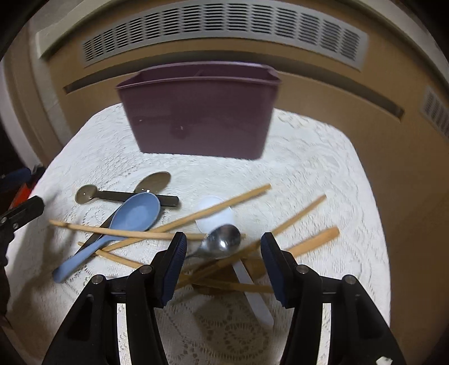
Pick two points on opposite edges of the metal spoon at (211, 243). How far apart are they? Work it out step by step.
Actual size ≈ 2.2 cm
Edge pixels: (206, 236), (222, 258)
Size in pixels = √((222 - 206)² + (258 - 236)²) = 27 px
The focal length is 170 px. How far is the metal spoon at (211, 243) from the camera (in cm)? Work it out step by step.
Depth = focal length · actual size / size in pixels = 170 · 2.2 / 27 = 13.9 cm
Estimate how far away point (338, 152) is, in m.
0.23
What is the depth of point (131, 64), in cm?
25.2
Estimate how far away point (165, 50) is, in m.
0.22
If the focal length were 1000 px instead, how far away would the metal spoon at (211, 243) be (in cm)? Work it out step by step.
Depth = focal length · actual size / size in pixels = 1000 · 2.2 / 27 = 81.5 cm
